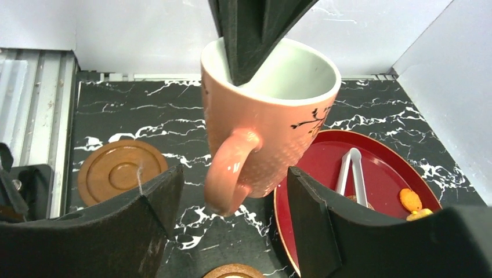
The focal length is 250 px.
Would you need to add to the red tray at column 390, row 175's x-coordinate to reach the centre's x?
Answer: no
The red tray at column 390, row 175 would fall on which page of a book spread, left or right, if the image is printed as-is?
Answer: right
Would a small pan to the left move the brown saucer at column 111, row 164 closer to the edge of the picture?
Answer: no
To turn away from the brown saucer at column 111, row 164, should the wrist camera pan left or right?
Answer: right
